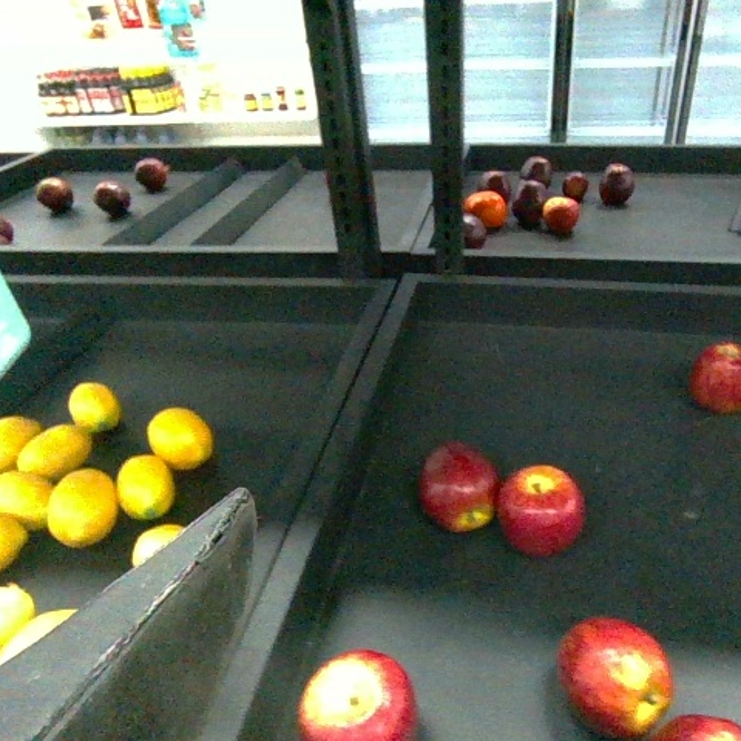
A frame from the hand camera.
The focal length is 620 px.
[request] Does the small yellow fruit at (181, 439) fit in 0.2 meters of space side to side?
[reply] yes
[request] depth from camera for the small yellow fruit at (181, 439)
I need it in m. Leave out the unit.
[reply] 0.695
